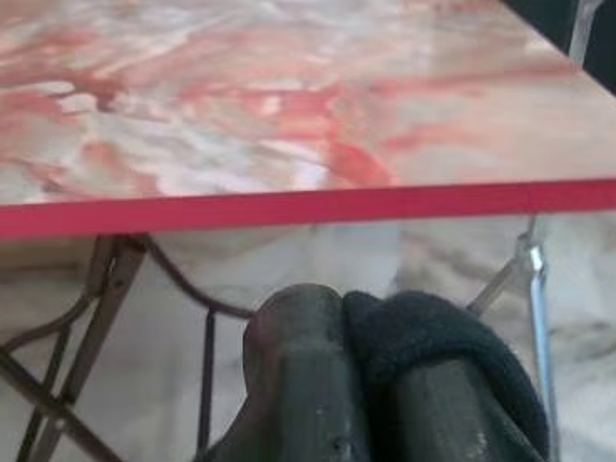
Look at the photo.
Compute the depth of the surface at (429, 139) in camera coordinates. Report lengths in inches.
13.8
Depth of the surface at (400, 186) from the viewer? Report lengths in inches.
12.2
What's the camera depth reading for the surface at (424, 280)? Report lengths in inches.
59.1
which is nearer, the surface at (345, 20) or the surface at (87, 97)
surface at (87, 97)
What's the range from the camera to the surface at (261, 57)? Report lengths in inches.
18.3
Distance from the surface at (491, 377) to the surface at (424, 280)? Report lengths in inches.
57.0
